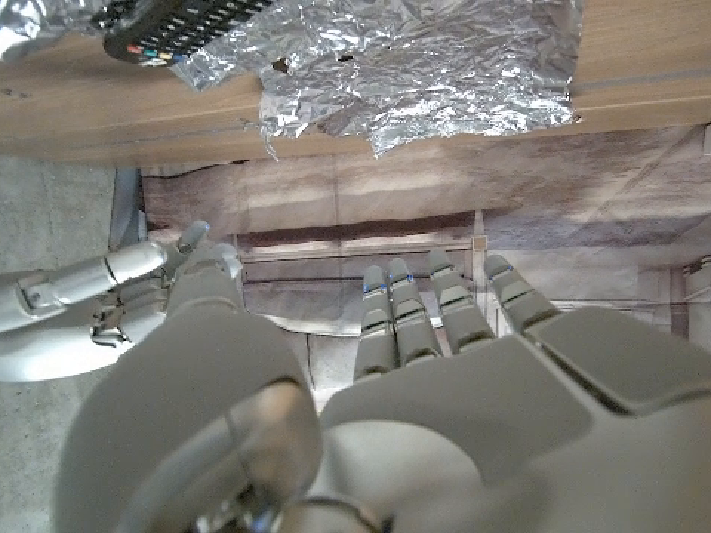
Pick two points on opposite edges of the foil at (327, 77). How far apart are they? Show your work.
Real size ~ 32.8 cm
Edges: (181, 77), (571, 77)
Size in pixels = 571 - 181 = 390 px
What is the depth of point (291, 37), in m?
0.24
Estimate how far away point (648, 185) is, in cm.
55.8
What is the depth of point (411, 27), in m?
0.23
